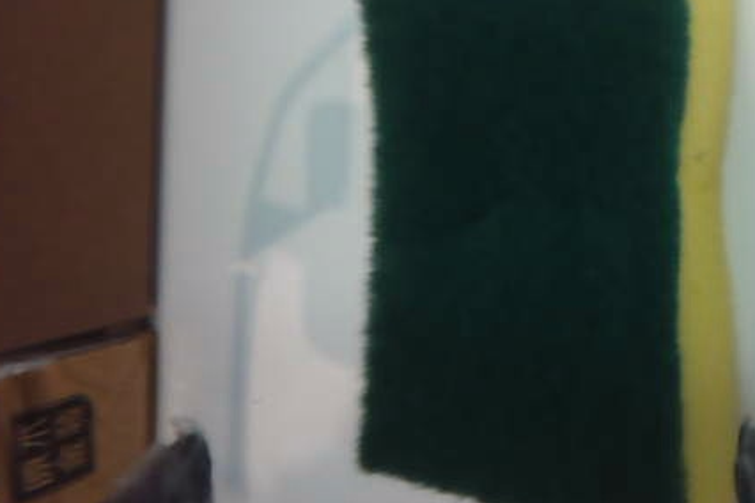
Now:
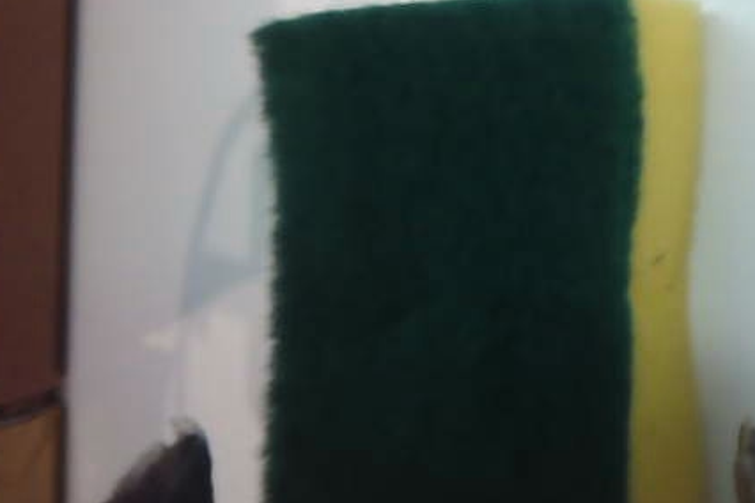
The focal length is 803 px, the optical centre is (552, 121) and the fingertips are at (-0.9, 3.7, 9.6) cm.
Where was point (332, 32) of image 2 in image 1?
out of view
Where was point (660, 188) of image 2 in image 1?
[703, 95]
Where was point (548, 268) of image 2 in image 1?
[609, 164]
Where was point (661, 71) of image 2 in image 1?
[705, 1]
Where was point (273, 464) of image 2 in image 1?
[373, 341]
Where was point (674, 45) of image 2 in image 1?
out of view
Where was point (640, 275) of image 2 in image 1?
[686, 168]
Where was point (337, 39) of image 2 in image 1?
out of view
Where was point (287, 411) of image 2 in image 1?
[385, 297]
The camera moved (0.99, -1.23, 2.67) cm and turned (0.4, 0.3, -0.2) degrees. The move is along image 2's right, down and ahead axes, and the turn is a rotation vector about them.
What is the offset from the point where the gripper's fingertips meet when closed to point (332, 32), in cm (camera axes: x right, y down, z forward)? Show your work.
Match in image 1: out of view, so can't triangulate
Depth by eye ≈ 12.9 cm
Right of the camera = (x − centre x) × depth / focal length = (332 − 552) × 12.9 / 803 = -3.5 cm
Down from the camera = (y − centre y) × depth / focal length = (32 − 121) × 12.9 / 803 = -1.4 cm
Offset = (right, down, depth) − fingertips = (-3.5, -1.4, 12.9) − (-0.9, 3.7, 9.6) = (-2.6, -5.1, 3.3) cm
Would the fingertips close on that exact spot? no
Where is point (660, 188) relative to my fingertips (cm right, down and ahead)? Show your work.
Match in image 1: (703, 95)
Lens distortion: small
Corrected for the turn = (703, 95) rotated by (-0.4, -0.3, 0.2) degrees = (699, 101)
Disparity in y = 101 − 188 = -87 px
Pixels from centre = 101 − 121 = -20 px
Depth = (focal length × move down − pixels from centre × move ahead) / disparity = (803 × (-1.23) − (-20) × 2.67) / (-87) = (-987.69 − (-53.4)) / (-87) = -934.29 / (-87) = 10.7 cm
Right of the camera = (x − centre x) × depth / focal length = (660 − 552) × 10.7 / 803 = 1.4 cm
Down from the camera = (y − centre y) × depth / focal length = (188 − 121) × 10.7 / 803 = 0.9 cm
Offset = (right, down, depth) − fingertips = (1.4, 0.9, 10.7) − (-0.9, 3.7, 9.6) = (2.3, -2.8, 1.1) cm
Would the fingertips close on that exact spot? no
